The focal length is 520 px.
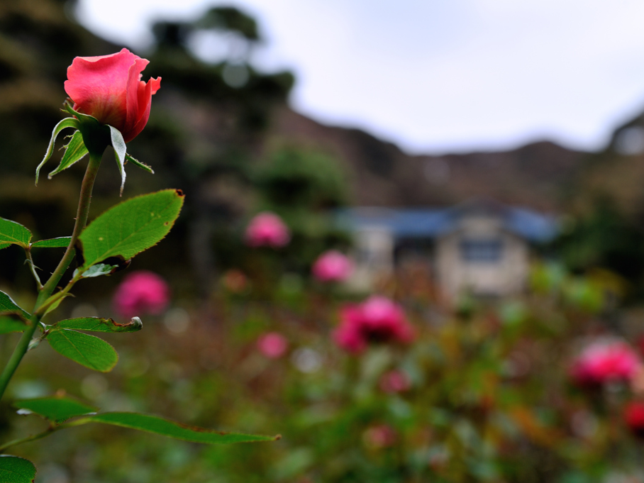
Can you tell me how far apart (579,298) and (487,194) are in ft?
94.3

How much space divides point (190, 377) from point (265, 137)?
27.9ft

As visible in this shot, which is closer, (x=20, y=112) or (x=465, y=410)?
(x=465, y=410)

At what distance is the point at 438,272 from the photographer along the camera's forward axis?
14.1 meters

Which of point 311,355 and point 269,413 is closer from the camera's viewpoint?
point 269,413

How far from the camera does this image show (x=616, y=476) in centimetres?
105

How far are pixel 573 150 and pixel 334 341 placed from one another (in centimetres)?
3565

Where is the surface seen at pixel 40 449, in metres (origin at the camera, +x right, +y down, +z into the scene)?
(-0.67, 0.49, 1.26)

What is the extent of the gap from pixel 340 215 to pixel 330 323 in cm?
941

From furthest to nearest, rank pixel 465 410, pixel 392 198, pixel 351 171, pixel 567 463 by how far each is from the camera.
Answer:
1. pixel 392 198
2. pixel 351 171
3. pixel 567 463
4. pixel 465 410

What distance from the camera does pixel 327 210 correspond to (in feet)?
35.2

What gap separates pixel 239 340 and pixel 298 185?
8.02 metres

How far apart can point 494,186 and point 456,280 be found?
60.2 feet

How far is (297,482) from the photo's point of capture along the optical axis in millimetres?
941

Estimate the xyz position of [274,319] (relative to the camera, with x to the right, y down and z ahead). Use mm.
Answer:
(-143, 237, 1593)

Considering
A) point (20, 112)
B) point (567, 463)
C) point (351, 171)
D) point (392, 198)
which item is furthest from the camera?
point (392, 198)

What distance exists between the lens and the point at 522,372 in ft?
4.73

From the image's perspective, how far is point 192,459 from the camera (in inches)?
48.4

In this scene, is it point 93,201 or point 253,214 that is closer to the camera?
point 93,201

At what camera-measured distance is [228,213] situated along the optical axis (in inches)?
373

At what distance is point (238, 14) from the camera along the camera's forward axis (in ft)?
28.1

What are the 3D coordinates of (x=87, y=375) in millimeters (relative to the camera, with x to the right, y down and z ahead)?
(-1072, 613, 2428)

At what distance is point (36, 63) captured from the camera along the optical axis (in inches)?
278
